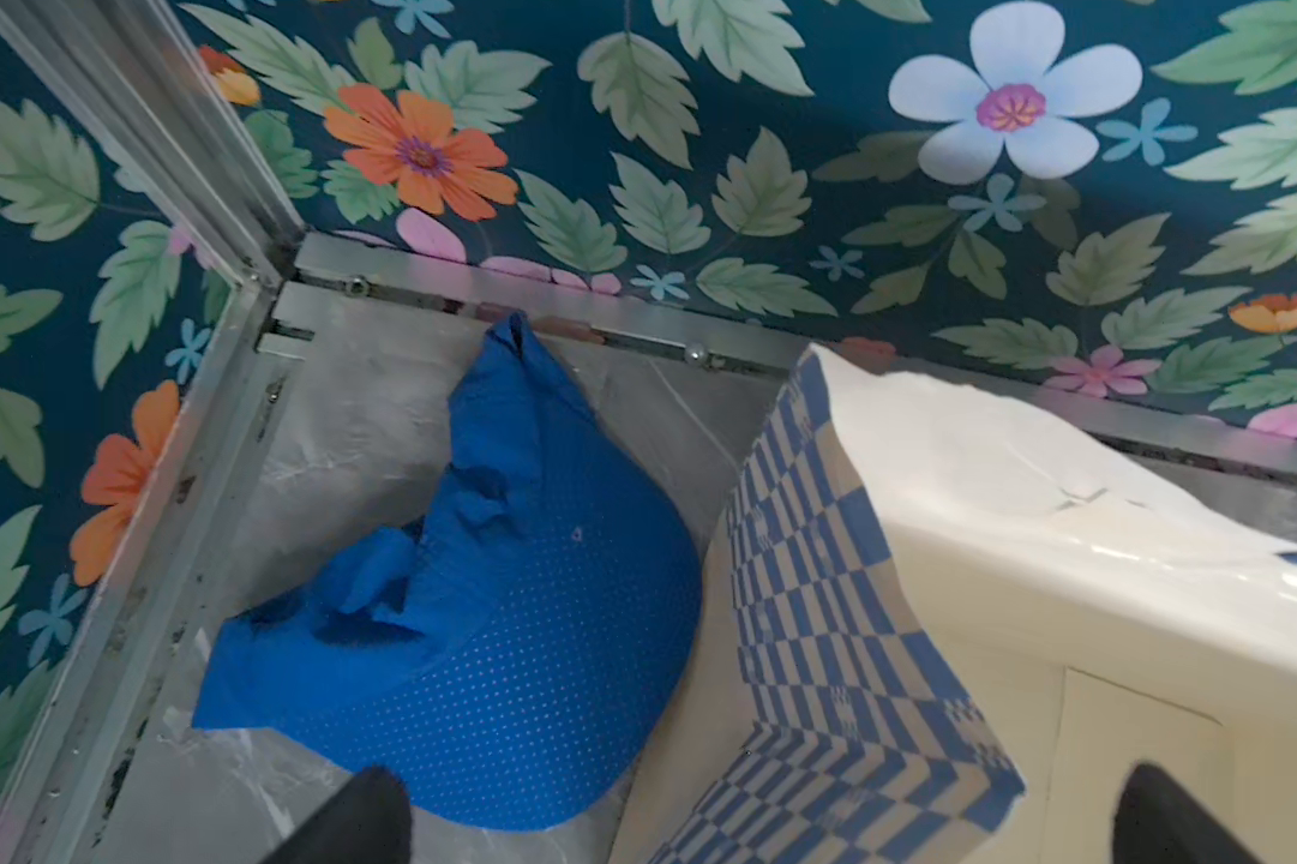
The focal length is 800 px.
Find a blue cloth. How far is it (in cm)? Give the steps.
Location: (473, 657)
Edge pixels: (373, 533), (628, 765)
Size in pixels = √((628 − 373)² + (765 − 533)²) = 345 px
Actual size ≈ 14.2 cm
Distance from the camera = focal length × actual size / size in pixels = 800 × 14.2 / 345 = 32.9 cm
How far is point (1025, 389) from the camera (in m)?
0.478
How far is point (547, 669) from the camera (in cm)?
33.8
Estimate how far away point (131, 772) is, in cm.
33.5
